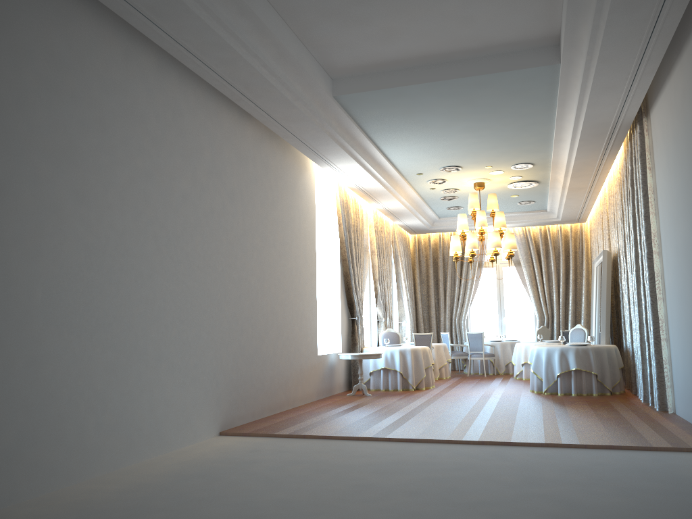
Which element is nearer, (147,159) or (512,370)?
(147,159)

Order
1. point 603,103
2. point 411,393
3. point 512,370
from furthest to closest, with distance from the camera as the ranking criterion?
point 512,370 → point 411,393 → point 603,103

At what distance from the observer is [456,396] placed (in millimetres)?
10547

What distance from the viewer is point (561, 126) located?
9.30 m

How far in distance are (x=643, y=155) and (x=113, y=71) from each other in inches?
281

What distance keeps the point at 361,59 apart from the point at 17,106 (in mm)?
4217

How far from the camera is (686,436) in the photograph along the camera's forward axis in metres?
6.30

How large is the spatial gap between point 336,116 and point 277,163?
125 centimetres

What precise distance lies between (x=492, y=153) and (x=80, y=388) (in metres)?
8.16

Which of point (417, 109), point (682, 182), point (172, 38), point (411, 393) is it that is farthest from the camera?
point (411, 393)

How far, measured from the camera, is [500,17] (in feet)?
21.7

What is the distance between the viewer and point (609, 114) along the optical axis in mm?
8248

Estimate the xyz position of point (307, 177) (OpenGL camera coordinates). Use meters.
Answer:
(-0.67, 1.44, -10.54)

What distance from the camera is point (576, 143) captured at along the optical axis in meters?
9.64

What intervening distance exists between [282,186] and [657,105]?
17.8 feet

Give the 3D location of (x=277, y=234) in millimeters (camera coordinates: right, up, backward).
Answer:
(-1046, 386, -9135)

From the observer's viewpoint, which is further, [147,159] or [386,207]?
[386,207]

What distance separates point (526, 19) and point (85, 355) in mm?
5684

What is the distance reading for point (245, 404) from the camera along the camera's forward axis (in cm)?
785

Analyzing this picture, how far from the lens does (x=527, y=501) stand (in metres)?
4.16

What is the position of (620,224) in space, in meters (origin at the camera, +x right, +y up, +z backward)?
(5.07, 0.66, -11.10)

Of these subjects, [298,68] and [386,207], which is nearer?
[298,68]

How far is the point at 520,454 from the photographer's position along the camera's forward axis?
5.74 m
